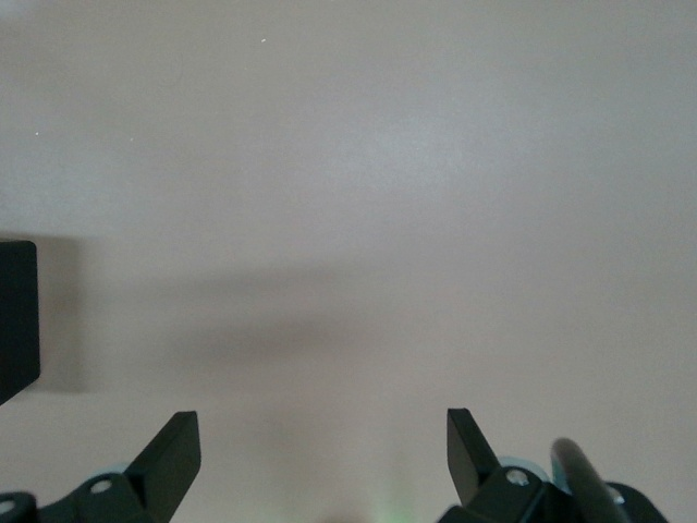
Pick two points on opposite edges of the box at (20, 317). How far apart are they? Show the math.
Real span ≈ 22.1 cm
Edges: (20, 241), (20, 391)
Span in pixels = 391 − 241 = 150 px
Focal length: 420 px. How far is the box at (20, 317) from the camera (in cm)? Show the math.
Depth = focal length × real span ÷ span in pixels = 420 × 22.1 ÷ 150 = 61.9 cm
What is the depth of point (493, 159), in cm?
61.8
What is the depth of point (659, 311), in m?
0.652
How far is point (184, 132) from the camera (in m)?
0.612
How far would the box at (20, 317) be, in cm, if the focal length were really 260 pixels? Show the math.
Depth = focal length × real span ÷ span in pixels = 260 × 22.1 ÷ 150 = 38.3 cm
